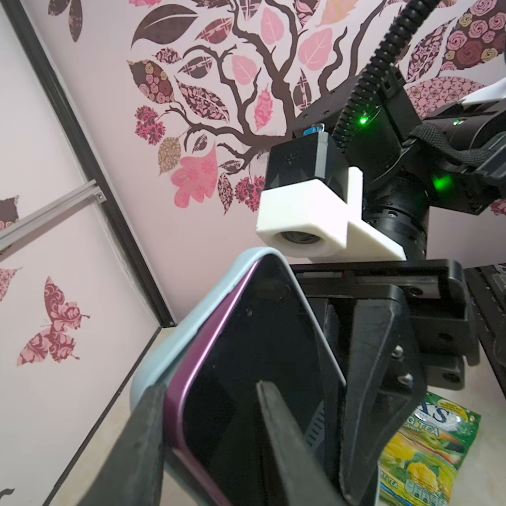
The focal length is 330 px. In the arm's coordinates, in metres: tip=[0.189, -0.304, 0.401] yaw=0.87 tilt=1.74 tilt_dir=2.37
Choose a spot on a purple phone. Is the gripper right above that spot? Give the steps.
Purple phone: pixel (259, 338)
Where the gripper would land: (205, 407)
Gap right in the picture ≈ 0.020 m
Gap up in the picture ≈ 0.021 m
Picture right, in the arm's axes = (cos(yaw), sin(yaw)) = (cos(0.87), sin(0.87)) = (0.645, 0.764)
Picture up, in the arm's axes = (-sin(yaw), cos(yaw)) = (-0.764, 0.645)
Move = gap right · picture right + gap up · picture up = 0.020 · (0.645, 0.764) + 0.021 · (-0.764, 0.645) = (-0.003, 0.029) m
Goal = tip + move = (0.189, -0.304) + (-0.003, 0.029) = (0.186, -0.275) m
Length of the move = √((-0.003)² + 0.029²) = 0.029 m
Lined up (within 0.02 m)? 0.029 ≥ 0.02, so no
